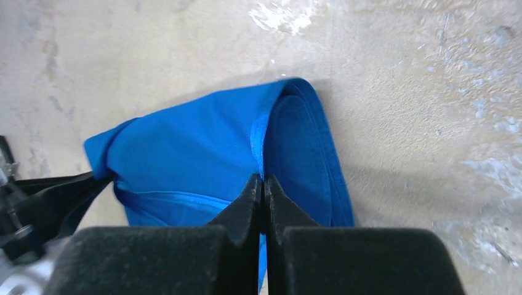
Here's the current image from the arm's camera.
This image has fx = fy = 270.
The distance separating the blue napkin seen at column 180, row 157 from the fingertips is 10.1 cm.
